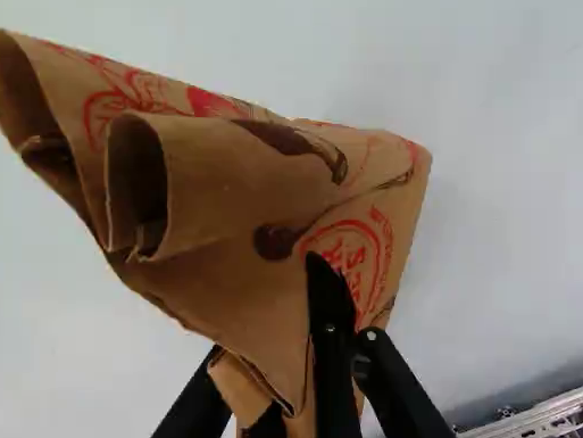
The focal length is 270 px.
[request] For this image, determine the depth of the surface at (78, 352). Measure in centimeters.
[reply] Approx. 70.8 cm
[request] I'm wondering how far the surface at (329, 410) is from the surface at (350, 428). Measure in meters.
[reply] Approx. 0.009 m
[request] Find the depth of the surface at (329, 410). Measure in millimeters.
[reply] Approx. 94 mm
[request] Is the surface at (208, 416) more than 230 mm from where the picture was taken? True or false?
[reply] False
